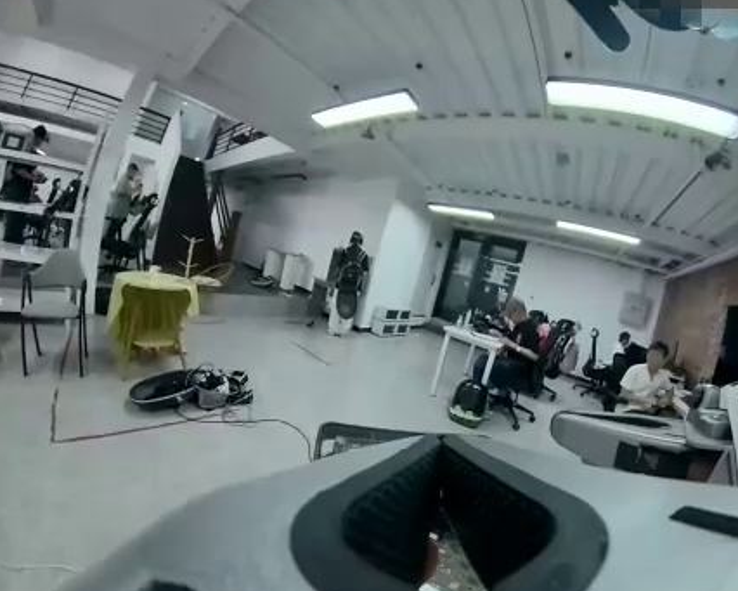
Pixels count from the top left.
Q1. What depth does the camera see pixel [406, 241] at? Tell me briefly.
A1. The distance from the camera to pixel [406, 241] is 4.922 m.

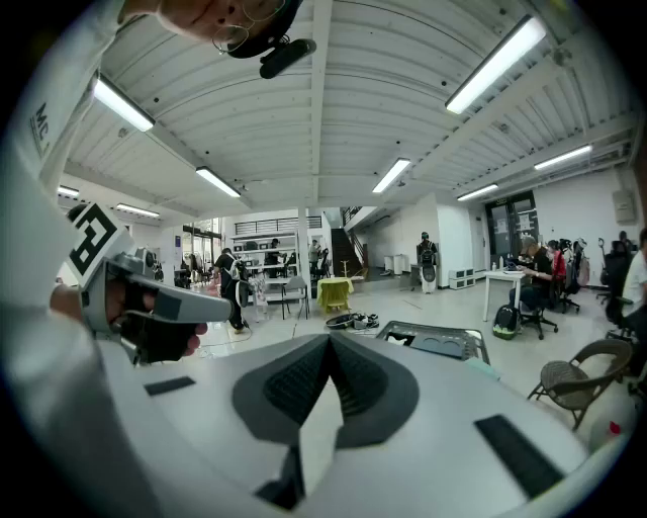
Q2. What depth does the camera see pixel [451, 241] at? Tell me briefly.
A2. The distance from the camera to pixel [451, 241] is 3.729 m.

